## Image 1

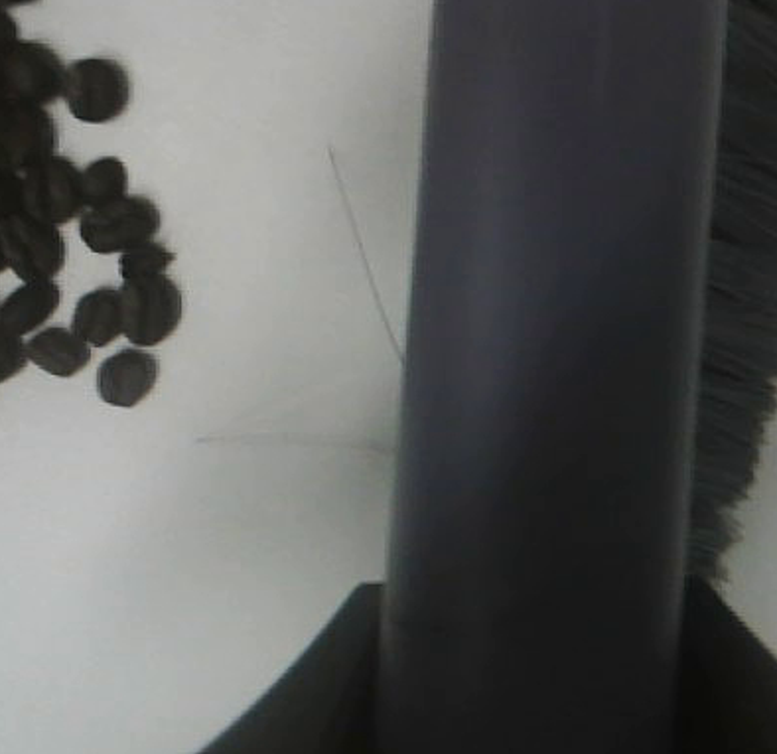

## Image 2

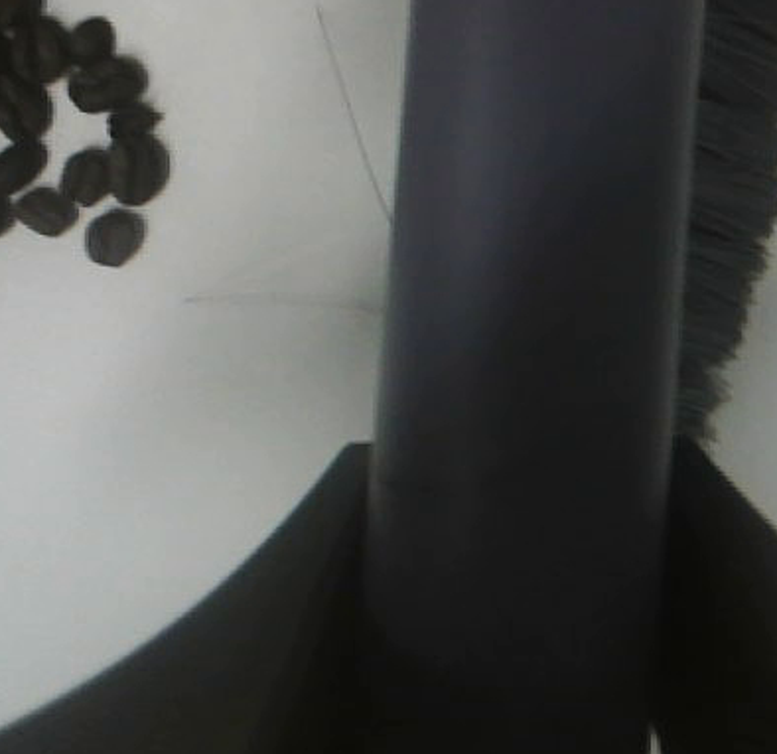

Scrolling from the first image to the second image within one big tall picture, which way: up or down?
down
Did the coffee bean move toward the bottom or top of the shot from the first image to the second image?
top
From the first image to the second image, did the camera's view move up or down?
down
